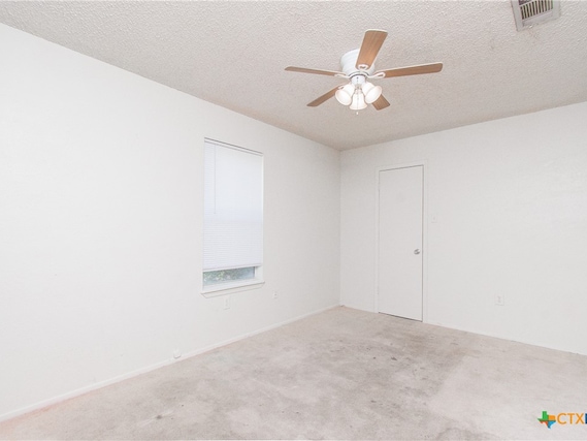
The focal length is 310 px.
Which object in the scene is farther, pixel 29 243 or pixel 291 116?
pixel 291 116

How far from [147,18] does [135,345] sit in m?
2.47

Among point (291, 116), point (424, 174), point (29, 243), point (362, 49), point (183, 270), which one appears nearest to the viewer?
point (362, 49)

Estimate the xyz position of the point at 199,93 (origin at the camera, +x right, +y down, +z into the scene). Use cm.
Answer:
(-91, -123, 301)

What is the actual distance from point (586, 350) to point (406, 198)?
248 cm

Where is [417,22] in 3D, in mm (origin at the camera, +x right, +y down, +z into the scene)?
(777, -1240, 1922)

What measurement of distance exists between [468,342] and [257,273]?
2.54 m

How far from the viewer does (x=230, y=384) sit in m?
2.48

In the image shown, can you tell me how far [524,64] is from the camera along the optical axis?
2405mm

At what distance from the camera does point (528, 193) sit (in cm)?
345

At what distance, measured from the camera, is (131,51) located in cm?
230

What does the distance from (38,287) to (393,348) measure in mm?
3150

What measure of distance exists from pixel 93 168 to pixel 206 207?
42.6 inches

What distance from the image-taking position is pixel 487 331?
3670 mm

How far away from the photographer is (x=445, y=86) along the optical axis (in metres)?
2.78

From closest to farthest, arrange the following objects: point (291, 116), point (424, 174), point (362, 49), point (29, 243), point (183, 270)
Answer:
point (362, 49), point (29, 243), point (183, 270), point (291, 116), point (424, 174)

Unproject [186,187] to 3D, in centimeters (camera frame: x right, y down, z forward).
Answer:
(-105, -32, 303)

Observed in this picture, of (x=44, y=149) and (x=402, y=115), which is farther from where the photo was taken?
(x=402, y=115)

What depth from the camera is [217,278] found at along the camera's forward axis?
11.2 ft

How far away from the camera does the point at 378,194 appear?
4.68 metres

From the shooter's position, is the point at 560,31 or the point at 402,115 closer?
the point at 560,31

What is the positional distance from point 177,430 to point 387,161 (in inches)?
160

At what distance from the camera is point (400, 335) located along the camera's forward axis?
3654mm
